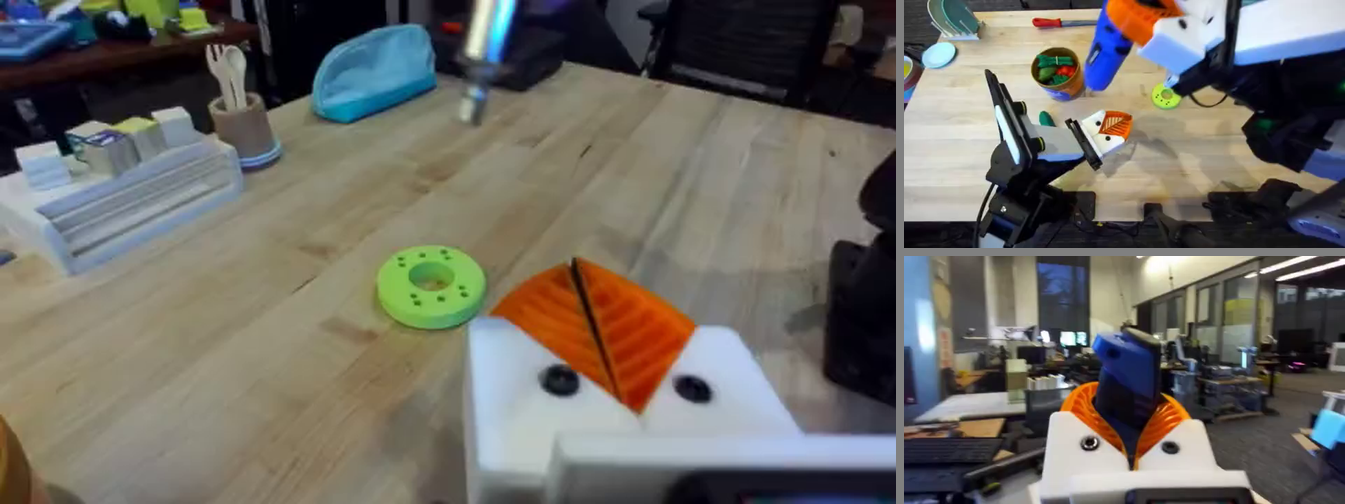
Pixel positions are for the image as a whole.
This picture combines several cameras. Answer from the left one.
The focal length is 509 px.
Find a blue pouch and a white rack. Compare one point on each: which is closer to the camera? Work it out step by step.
Blue pouch: at (371, 67), depth: about 71.3 cm
White rack: at (119, 196), depth: about 46.5 cm
Comparison: 46.5 < 71.3
Answer: white rack
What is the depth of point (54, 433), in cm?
31.7
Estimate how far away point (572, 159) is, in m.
0.632
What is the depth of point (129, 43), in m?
1.317
